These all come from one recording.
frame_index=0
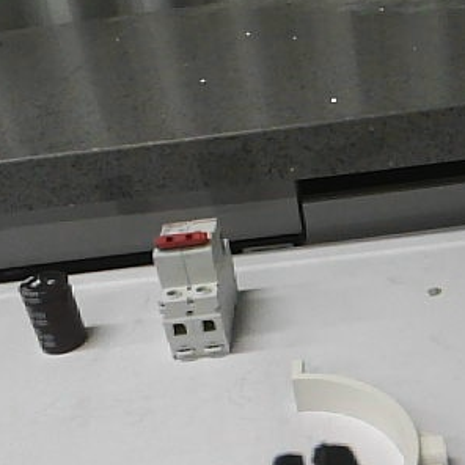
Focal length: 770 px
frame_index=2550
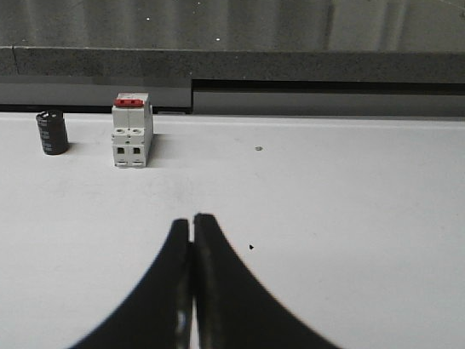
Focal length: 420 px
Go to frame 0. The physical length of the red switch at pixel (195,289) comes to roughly 8.5 cm.
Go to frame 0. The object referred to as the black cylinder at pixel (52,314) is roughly 5.4 cm long.
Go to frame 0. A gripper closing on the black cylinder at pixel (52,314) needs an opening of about 3.0 cm.
